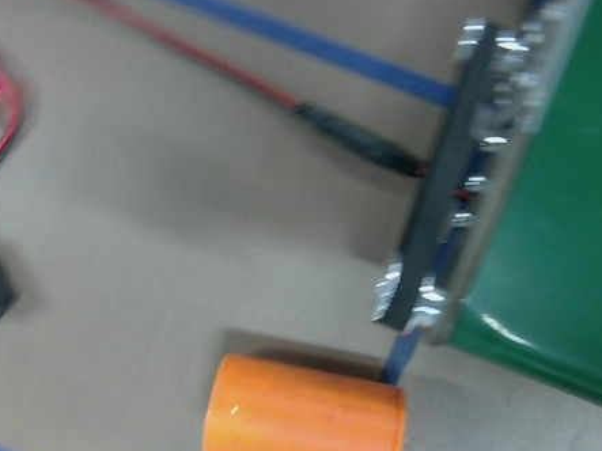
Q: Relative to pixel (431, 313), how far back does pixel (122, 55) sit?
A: 4.8 centimetres more distance.
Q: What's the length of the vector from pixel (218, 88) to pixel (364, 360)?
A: I get 14.2 centimetres.
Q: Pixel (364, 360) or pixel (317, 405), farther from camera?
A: The more distant is pixel (364, 360).
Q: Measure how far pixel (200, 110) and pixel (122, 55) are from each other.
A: Roughly 4.2 centimetres.
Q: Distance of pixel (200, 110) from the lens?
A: Around 28.7 centimetres.
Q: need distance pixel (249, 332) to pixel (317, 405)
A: It's about 5.6 centimetres.
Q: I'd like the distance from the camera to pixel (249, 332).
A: I'd estimate 29.4 centimetres.
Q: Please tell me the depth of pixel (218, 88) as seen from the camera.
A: Roughly 28.6 centimetres from the viewpoint.
